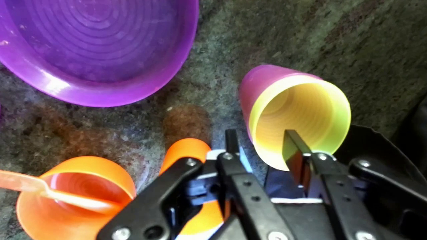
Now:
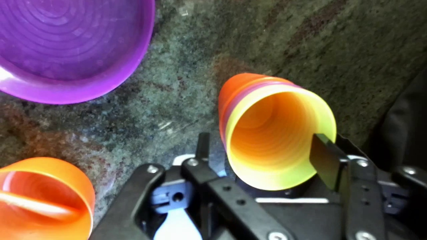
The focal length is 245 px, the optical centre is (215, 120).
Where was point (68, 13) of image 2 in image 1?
[111, 16]
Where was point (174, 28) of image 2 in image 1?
[213, 27]
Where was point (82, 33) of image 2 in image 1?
[124, 35]
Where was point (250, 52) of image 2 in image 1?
[287, 49]
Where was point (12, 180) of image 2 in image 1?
[58, 179]
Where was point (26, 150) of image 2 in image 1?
[70, 150]
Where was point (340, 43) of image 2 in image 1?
[377, 37]
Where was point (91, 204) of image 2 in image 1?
hidden
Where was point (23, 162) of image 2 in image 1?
[68, 162]
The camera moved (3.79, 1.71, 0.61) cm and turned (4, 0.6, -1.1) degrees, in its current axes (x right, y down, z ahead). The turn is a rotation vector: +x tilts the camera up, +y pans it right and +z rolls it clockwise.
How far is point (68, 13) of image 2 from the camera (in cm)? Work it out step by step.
Same point in image 1: (111, 16)
Lens distortion: small
Corrected for the turn = (111, 16) rotated by (-4, -0.6, 1.1) degrees = (113, 33)
Parallax in x = 113 - 68 = 45 px
Pixels from centre = 113 - 215 = -102 px
Depth = (focal length · move right - pixels from centre · move ahead) / parallax = (245 · 3.79 - (-102) · 0.61) / 45 = (928.55 - (-62.22)) / 45 = 990.77 / 45 = 22.0 cm
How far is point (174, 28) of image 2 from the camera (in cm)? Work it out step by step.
Same point in image 1: (213, 27)
Lens distortion: small
Corrected for the turn = (213, 27) rotated by (-4, -0.6, 1.1) degrees = (212, 46)
Parallax in x = 212 - 174 = 38 px
Pixels from centre = 212 - 215 = -3 px
Depth = (focal length · move right - pixels from centre · move ahead) / parallax = (245 · 3.79 - (-3) · 0.61) / 38 = (928.55 - (-1.83)) / 38 = 930.38 / 38 = 24.5 cm
